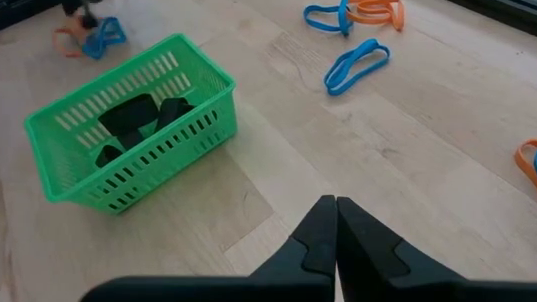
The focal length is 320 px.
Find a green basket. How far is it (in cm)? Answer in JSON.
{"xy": [171, 71], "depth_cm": 31.8}
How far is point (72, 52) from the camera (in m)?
0.428
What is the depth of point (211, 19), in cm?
42.3
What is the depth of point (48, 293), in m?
0.235
